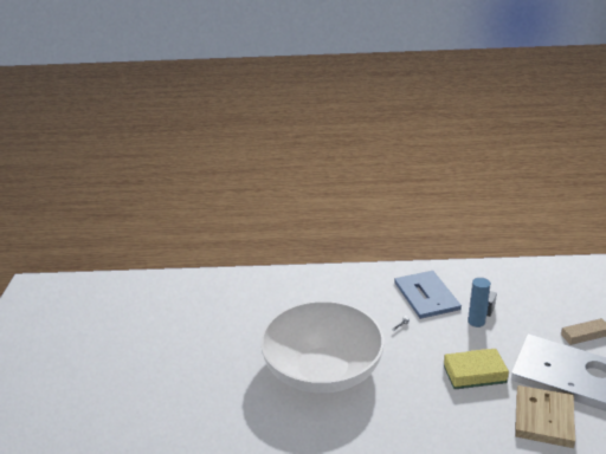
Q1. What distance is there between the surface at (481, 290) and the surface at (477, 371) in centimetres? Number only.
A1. 14.6

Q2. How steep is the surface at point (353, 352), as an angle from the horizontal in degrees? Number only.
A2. 24

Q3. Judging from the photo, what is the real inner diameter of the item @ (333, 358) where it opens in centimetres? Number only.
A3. 18.5

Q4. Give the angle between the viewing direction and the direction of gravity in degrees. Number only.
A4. 59

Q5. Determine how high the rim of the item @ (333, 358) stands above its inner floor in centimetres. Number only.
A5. 5.5

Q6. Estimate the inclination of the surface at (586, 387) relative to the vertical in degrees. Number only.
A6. 90

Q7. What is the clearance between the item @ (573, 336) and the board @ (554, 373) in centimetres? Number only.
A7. 2.2

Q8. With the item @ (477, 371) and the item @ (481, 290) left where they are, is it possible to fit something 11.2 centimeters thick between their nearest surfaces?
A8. No.

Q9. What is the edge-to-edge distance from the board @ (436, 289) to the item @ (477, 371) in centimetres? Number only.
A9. 11.7

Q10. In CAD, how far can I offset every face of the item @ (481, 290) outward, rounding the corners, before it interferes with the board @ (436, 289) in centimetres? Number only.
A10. 2.3

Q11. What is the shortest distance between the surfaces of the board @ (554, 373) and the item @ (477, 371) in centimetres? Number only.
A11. 0.6

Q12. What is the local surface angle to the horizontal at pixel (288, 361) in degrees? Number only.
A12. 25

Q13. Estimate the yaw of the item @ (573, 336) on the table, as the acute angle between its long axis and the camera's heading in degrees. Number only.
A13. 75

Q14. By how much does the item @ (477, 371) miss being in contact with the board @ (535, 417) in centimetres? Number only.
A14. 2.0

